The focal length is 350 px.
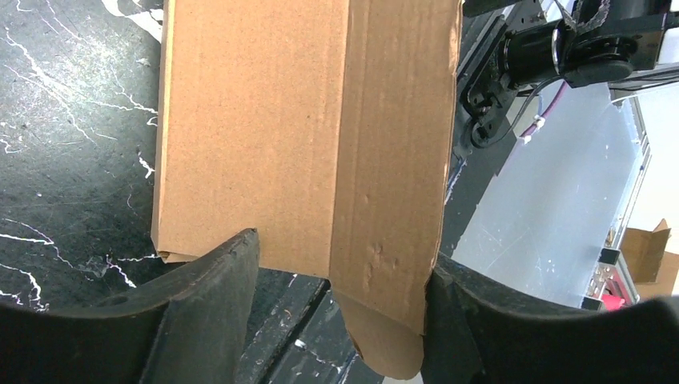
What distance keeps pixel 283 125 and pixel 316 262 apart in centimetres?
5.9

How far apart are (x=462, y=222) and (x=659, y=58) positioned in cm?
22.6

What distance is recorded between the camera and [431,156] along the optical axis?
10.7 cm

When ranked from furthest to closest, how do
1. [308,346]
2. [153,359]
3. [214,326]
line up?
[308,346] → [214,326] → [153,359]

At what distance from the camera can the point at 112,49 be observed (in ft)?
0.634

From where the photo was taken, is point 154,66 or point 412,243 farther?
point 154,66

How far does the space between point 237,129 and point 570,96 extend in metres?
0.566

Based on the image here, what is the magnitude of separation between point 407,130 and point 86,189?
182mm

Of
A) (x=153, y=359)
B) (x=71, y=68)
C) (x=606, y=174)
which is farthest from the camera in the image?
(x=606, y=174)

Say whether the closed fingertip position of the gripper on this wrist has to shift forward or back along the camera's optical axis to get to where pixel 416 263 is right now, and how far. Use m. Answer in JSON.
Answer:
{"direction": "back", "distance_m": 0.039}

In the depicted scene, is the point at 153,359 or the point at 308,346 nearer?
the point at 153,359

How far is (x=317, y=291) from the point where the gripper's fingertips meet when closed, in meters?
0.157

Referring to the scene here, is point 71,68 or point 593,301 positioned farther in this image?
point 593,301

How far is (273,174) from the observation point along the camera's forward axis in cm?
14.8

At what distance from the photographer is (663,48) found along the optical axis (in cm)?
29.6

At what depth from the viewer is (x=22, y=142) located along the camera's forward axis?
17.5 cm

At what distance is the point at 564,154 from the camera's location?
0.529m

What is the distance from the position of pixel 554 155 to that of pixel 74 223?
576 mm

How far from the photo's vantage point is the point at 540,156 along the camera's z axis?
486mm

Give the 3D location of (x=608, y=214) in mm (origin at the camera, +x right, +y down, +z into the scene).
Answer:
(530, 36, 659)

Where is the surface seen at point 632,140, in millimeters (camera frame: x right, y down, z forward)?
(622, -114, 709)

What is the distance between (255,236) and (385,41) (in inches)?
3.52

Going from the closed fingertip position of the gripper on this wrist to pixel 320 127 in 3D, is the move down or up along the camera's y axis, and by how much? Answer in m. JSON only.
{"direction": "up", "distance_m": 0.045}

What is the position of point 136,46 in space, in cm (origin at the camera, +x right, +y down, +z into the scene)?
(-11.5, -8.7, 20.0)

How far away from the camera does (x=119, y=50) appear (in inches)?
7.69

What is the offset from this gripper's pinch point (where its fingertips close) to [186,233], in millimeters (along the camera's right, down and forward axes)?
(-68, 1, 17)

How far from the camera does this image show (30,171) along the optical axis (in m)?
0.177
